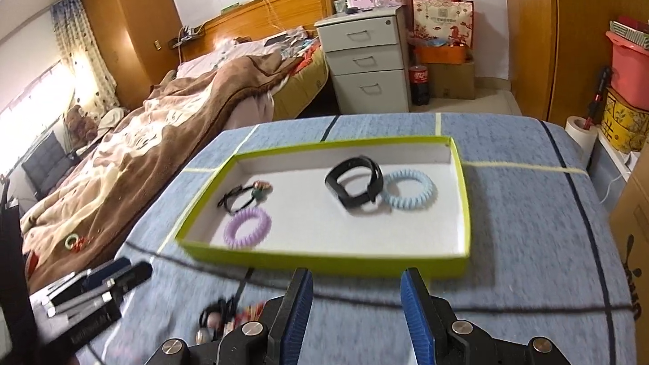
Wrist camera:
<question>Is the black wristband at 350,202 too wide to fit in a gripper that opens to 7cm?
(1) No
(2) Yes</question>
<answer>1</answer>
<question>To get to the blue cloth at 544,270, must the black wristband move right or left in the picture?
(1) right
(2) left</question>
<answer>1</answer>
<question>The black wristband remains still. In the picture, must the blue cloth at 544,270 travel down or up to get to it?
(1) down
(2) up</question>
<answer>2</answer>
